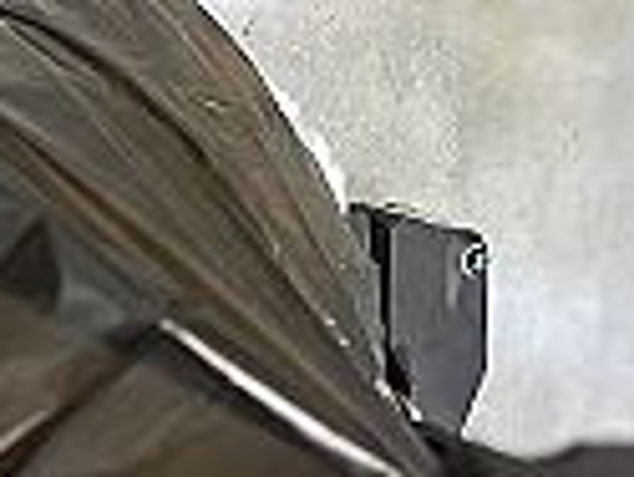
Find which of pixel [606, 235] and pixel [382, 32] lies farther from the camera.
pixel [606, 235]
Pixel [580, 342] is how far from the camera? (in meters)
1.57
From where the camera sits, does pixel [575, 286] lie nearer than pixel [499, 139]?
nope
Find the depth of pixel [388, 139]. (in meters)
1.04
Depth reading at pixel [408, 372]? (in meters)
0.71
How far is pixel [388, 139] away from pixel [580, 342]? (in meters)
1.08
